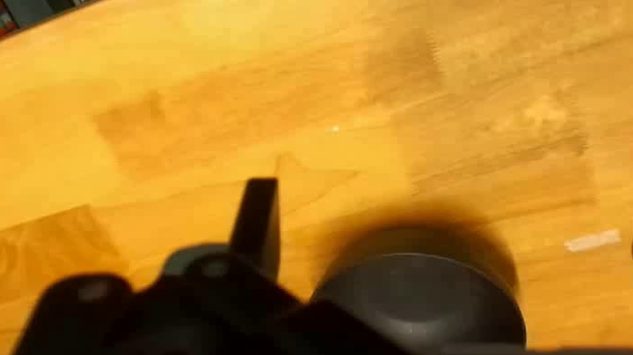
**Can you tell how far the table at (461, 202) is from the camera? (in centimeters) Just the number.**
52

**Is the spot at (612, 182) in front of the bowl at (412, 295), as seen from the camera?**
Yes

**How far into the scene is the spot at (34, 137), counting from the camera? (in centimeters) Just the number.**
55

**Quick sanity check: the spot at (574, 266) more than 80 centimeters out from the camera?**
No

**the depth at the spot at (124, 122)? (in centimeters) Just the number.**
52

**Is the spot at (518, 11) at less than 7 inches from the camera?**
No

